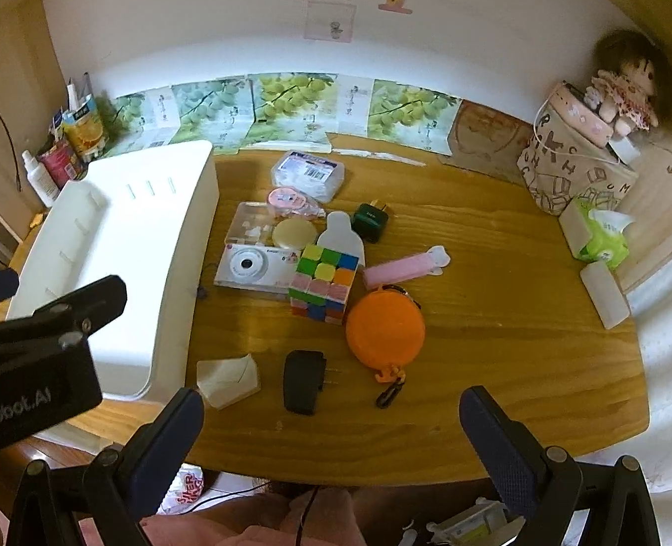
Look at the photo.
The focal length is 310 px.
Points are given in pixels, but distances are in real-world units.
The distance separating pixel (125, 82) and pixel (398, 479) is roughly 0.747 metres.
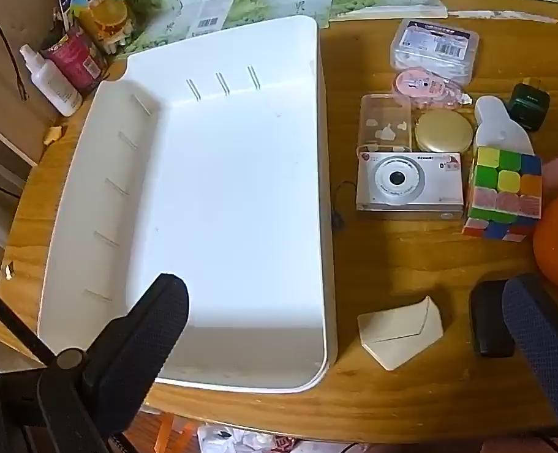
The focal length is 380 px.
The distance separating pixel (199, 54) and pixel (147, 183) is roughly 0.146 metres.
